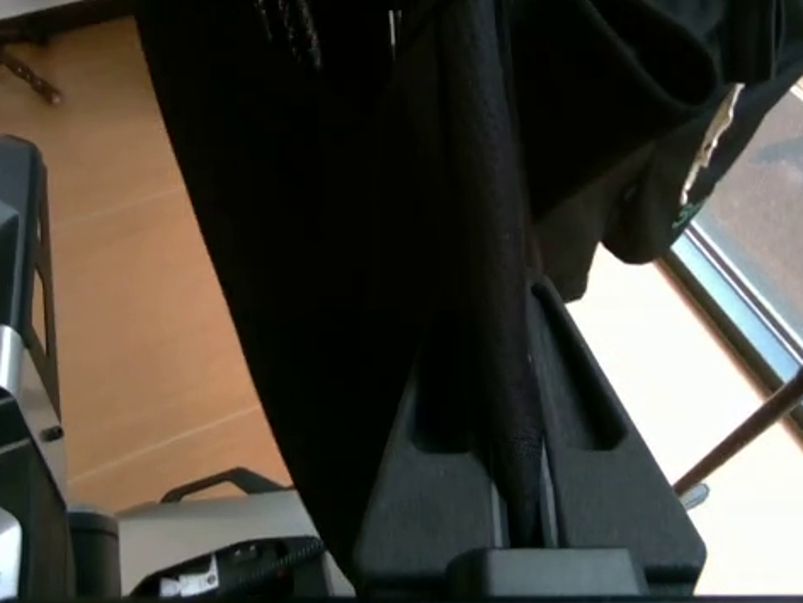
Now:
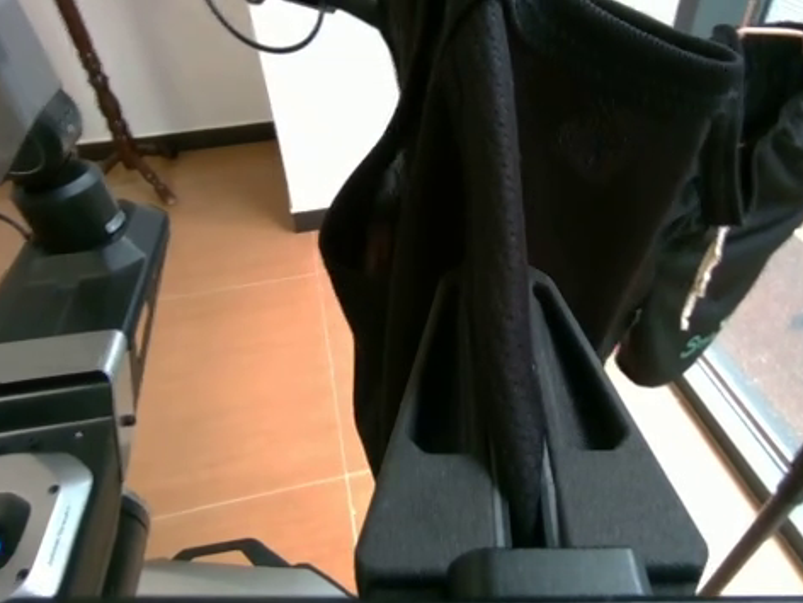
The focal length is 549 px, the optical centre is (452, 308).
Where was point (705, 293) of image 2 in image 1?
[709, 161]
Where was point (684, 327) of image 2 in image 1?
[683, 202]
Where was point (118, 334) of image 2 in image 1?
[6, 331]
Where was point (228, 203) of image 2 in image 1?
[126, 94]
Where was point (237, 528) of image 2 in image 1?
[222, 452]
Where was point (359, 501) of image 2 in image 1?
hidden
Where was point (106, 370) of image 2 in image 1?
[3, 383]
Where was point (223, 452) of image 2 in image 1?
[188, 378]
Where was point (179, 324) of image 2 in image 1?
[104, 246]
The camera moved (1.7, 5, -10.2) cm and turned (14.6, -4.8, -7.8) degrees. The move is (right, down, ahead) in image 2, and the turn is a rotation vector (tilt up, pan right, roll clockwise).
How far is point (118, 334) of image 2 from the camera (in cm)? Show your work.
In image 1: (6, 331)
Lens distortion: small
With the camera's turn undone = (6, 331) rotated by (-14.6, 4.8, 7.8) degrees = (58, 412)
Shift in y = 412 − 334 = 78 px
Pixels from centre = 412 − 308 = 104 px
Depth = (focal length × move down − pixels from centre × move ahead) ÷ shift = (549 × 5 − 104 × (-10.2)) ÷ 78 = (2745 − (-1060.8)) ÷ 78 = 3805.8 ÷ 78 = 48.8 cm
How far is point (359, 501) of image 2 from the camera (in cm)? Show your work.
In image 1: hidden, so can't triangulate
Depth by eye ≈ 126.5 cm
